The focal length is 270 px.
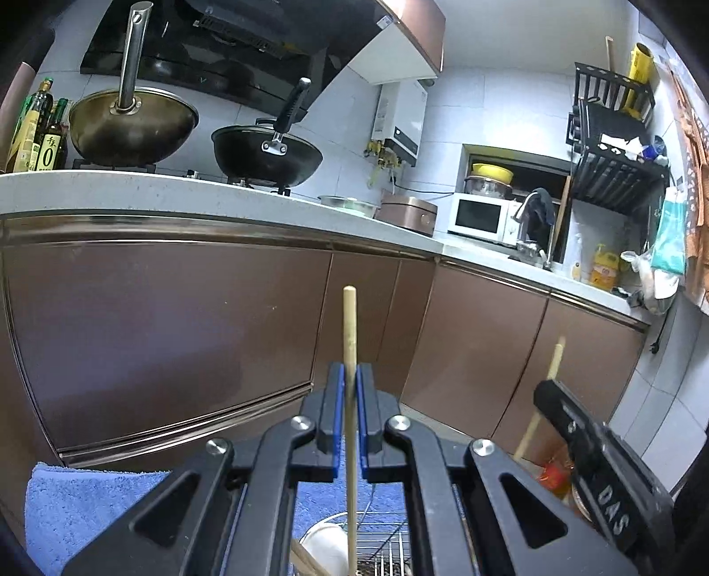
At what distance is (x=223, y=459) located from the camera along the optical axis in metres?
0.060

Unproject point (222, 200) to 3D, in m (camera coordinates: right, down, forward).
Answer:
(-0.172, -0.130, 0.318)

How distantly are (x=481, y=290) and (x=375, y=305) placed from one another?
44.7 centimetres

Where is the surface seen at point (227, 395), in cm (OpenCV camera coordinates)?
(-21.9, 17.4, 42.7)

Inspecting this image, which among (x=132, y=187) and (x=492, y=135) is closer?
(x=132, y=187)

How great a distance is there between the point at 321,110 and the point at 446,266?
0.895 meters

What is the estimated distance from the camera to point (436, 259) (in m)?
1.001

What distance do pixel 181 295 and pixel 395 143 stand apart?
1344 millimetres

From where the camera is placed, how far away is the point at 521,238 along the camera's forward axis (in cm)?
117.9

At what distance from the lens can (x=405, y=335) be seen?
971 mm

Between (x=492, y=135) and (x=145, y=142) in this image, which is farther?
(x=492, y=135)

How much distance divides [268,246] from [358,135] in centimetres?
114.8

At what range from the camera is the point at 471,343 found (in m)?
0.945

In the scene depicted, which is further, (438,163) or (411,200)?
(438,163)

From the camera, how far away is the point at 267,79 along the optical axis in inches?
26.85

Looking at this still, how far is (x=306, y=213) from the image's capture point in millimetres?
439

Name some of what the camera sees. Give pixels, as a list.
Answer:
- wire rack (380, 550)

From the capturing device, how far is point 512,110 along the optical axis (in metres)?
1.144
